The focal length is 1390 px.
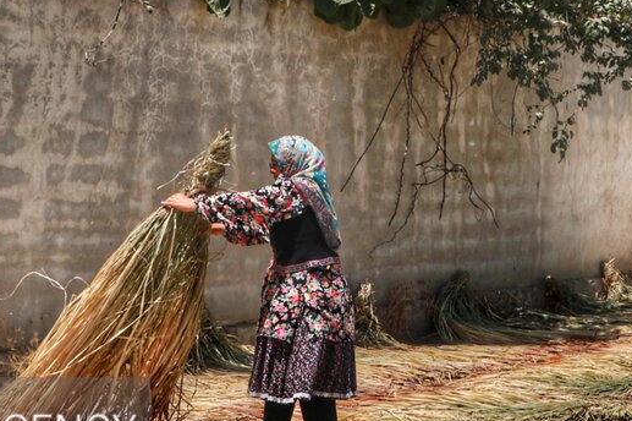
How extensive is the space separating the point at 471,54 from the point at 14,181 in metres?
4.23

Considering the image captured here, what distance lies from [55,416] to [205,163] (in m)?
1.26

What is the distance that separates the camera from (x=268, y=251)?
29.5ft

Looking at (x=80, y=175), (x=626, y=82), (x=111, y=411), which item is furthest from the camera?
(x=626, y=82)

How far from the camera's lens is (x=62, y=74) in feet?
25.4

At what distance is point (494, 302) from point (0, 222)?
4.48 metres

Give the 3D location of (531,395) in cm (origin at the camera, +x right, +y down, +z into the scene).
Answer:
(121, 104, 778)

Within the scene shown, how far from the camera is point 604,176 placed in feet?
39.3

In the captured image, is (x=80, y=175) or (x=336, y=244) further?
(x=80, y=175)

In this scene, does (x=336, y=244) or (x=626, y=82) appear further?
(x=626, y=82)

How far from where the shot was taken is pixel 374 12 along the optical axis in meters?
9.22

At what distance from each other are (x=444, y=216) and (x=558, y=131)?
1283mm

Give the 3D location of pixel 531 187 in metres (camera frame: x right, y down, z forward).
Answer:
(1.73, -0.18, 11.10)

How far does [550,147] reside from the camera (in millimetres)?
11173

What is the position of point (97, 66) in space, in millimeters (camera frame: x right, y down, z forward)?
(-1243, -819, 7925)

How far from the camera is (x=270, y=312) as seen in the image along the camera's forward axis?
20.0 ft

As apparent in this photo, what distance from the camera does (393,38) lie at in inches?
388

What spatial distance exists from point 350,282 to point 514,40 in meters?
2.46

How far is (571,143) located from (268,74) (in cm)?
357

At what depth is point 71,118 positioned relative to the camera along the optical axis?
307 inches

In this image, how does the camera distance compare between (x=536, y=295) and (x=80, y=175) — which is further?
(x=536, y=295)

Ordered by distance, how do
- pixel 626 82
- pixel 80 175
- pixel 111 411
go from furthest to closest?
pixel 626 82, pixel 80 175, pixel 111 411

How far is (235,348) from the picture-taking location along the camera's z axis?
854 centimetres
